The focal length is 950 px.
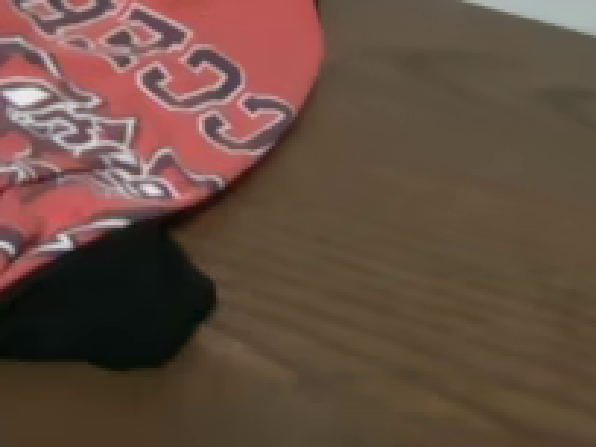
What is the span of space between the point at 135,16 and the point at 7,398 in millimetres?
208

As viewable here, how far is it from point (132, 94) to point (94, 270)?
11.0cm

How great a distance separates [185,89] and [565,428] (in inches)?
8.58

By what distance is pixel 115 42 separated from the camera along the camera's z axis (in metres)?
0.44

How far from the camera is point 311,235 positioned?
39.2 centimetres

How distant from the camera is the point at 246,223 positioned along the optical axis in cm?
39.3

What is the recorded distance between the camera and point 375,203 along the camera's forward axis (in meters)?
0.42

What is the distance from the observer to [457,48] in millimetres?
549

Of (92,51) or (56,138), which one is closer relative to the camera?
(56,138)

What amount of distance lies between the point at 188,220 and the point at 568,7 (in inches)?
12.81

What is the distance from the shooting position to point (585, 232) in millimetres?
422

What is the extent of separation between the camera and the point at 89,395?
1.036 ft

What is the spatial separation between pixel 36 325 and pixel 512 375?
164 millimetres

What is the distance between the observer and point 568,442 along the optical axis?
325 millimetres

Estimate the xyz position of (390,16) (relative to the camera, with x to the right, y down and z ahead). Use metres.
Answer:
(0.056, -0.126, 0.566)

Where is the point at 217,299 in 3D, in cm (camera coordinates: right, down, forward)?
(-2.7, 2.6, 35.0)

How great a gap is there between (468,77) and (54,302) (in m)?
0.28

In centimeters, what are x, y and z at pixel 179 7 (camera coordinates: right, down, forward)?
(-5.7, -10.6, 47.1)

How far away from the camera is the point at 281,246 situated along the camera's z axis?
384 mm
